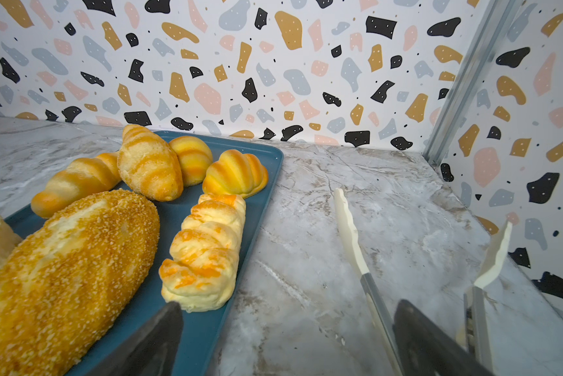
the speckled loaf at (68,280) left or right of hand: Left
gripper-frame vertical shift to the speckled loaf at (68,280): Down 3.0 cm
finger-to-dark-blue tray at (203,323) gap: 12.2 cm
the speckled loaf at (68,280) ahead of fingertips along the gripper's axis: 4.4 cm
